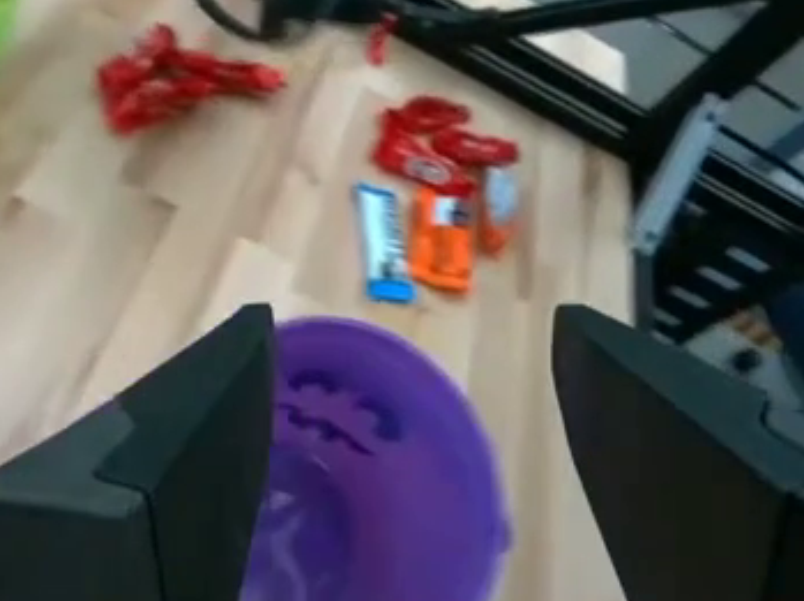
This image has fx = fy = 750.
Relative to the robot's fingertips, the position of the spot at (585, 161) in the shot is higher.
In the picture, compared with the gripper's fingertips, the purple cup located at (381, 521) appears lower.
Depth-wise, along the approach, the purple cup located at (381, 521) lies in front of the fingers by 21 cm.
